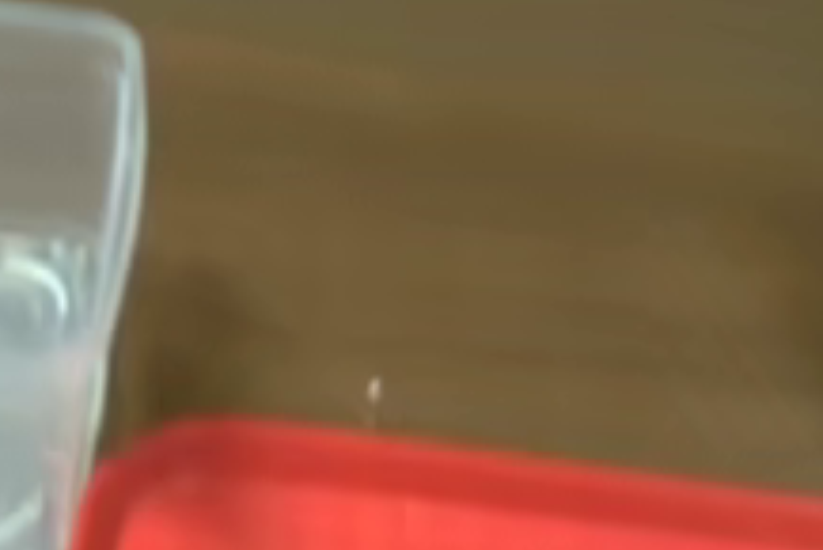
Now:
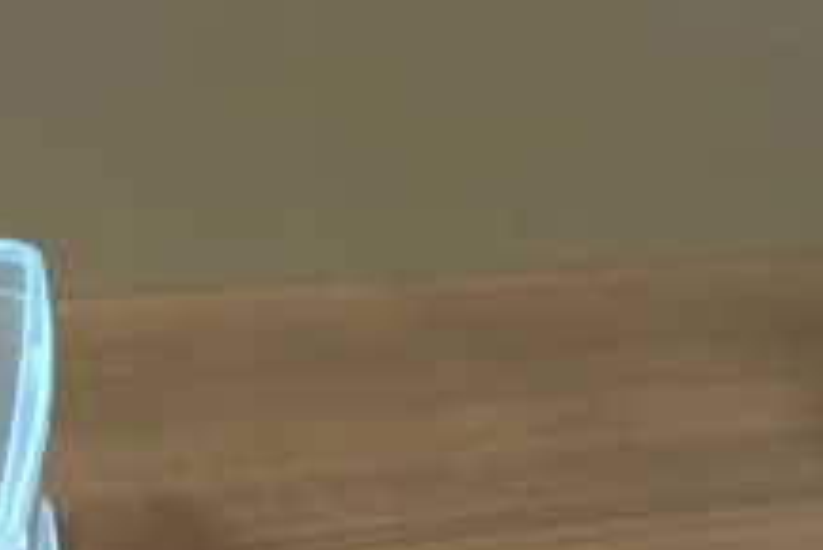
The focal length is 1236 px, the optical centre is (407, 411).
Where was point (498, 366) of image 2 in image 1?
[515, 191]
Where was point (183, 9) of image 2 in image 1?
out of view
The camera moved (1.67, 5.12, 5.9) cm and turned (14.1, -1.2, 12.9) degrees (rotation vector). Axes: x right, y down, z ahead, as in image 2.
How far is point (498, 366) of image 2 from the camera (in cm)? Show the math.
Match in image 1: (515, 191)
Lens distortion: small
Corrected for the turn = (515, 191) rotated by (-14.1, 1.2, -12.9) degrees = (522, 474)
Shift in y = 474 - 366 = 108 px
Pixels from centre = 474 - 411 = 63 px
Depth = (focal length * move down - pixels from centre * move ahead) / shift = (1236 * 5.12 - 63 * 5.9) / 108 = (6328.32 - 371.7) / 108 = 5956.62 / 108 = 55.2 cm
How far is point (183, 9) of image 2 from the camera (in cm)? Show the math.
Match in image 1: out of view, so can't triangulate
Estimated depth ≈ 55.6 cm
